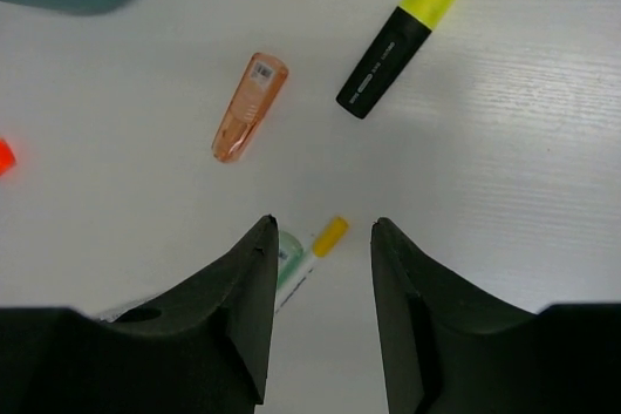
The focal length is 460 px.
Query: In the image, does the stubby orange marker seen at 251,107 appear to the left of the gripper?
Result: Yes.
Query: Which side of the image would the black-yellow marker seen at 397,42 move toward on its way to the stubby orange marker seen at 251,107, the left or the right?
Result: Left.
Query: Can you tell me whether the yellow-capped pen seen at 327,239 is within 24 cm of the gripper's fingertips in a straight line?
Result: Yes.
